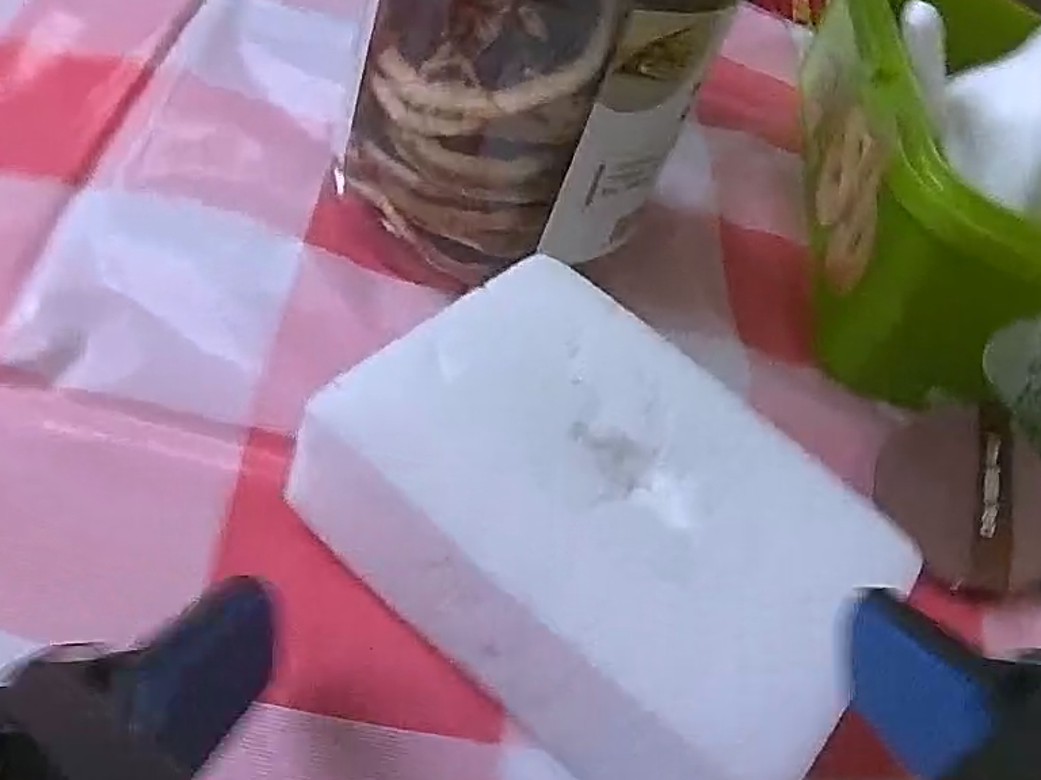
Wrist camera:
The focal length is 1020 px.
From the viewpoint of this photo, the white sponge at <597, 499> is 166 millimetres away.
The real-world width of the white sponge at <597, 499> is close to 69 millimetres.
